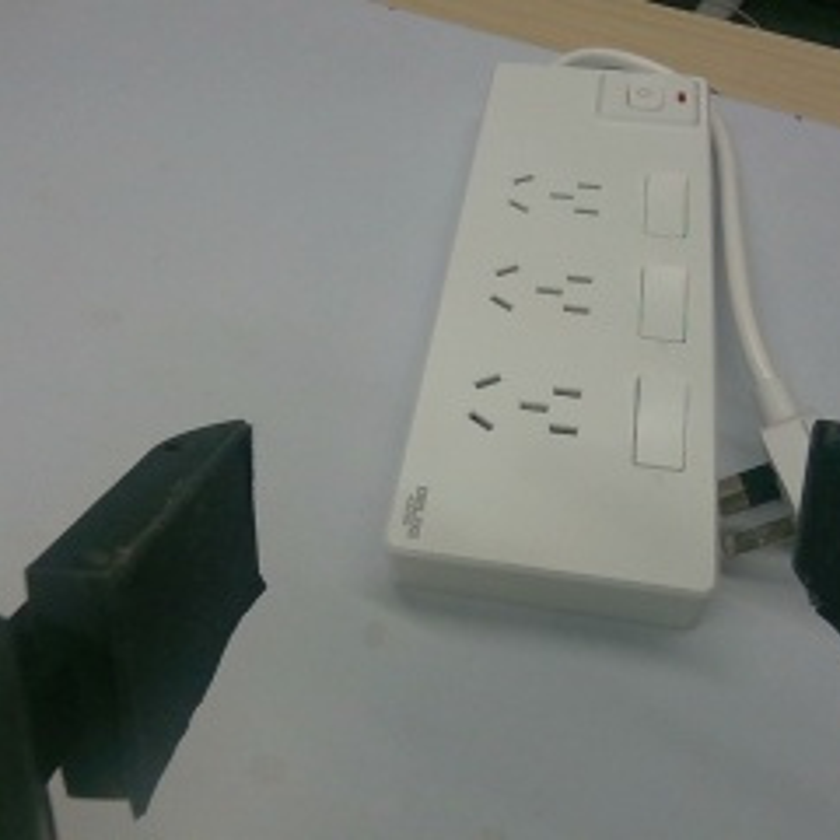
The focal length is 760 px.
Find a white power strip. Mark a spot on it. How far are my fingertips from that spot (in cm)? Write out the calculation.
Where the fingertips would meet: at (517, 463), depth: about 11.2 cm
White power strip: at (554, 512), depth: about 19.9 cm
Forward = object depth - fingertip depth = 19.9 - 11.2 = 8.7 cm
Right of the fingertips: about 1.7 cm
Down from the fingertips: about 1.8 cm
Total distance = sqrt(forward^2 + right^2 + down^2) = sqrt(8.7^2 + 1.7^2 + 1.8^2) = 9.0 cm
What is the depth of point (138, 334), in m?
0.267
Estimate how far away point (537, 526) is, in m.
0.198
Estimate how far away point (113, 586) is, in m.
0.065
